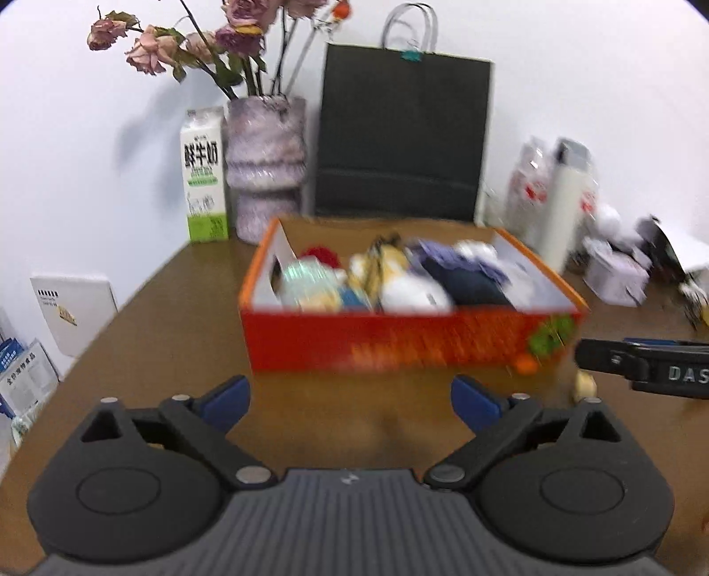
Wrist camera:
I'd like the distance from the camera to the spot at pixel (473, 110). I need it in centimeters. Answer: 40.5 centimetres
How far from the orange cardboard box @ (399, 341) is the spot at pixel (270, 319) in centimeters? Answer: 10.4 centimetres
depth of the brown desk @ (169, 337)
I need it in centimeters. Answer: 31.2 centimetres
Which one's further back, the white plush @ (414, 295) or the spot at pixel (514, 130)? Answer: The spot at pixel (514, 130)
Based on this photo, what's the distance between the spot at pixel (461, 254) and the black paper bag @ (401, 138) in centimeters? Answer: 23.1 centimetres
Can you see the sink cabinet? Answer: No
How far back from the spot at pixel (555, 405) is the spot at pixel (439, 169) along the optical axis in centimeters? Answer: 20.5 centimetres
